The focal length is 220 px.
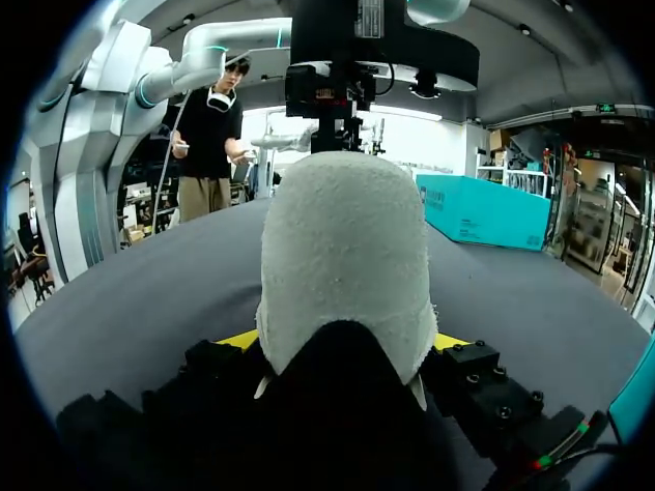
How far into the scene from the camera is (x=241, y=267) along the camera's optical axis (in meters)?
0.258

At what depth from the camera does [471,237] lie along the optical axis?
390mm

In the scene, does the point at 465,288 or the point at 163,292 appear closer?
the point at 163,292

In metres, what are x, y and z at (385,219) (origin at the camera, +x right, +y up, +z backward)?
(0.018, 0.008, -0.065)

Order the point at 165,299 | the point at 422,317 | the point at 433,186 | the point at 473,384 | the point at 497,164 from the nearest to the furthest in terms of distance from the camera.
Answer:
the point at 473,384
the point at 422,317
the point at 165,299
the point at 433,186
the point at 497,164

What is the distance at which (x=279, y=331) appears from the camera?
7.1cm

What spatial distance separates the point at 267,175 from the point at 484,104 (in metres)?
4.765

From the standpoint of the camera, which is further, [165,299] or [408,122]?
[408,122]

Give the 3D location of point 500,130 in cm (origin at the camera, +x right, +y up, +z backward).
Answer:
(347.8, 244.8, -295.3)

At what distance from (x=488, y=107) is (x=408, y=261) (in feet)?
17.609

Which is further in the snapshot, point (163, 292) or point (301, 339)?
point (163, 292)

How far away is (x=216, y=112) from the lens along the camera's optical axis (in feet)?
3.296

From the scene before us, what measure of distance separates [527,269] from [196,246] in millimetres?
582

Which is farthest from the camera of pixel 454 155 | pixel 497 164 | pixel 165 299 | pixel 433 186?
pixel 454 155

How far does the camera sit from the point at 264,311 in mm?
76

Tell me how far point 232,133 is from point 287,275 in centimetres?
145.0

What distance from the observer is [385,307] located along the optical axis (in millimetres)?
66

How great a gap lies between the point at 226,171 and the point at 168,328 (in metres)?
1.356

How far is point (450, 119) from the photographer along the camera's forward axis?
371.4cm

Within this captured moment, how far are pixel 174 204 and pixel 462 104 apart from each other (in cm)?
643.1

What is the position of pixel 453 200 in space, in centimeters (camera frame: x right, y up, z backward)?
(26.7, 9.9, -40.4)

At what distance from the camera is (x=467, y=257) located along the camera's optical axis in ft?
1.039

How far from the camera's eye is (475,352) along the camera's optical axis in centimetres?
6.2
